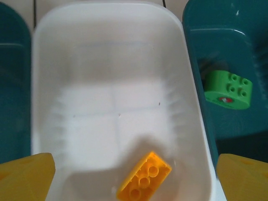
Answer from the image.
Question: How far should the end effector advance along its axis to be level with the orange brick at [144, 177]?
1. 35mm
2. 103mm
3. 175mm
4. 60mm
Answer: 4

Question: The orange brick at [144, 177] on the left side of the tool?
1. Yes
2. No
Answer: 2

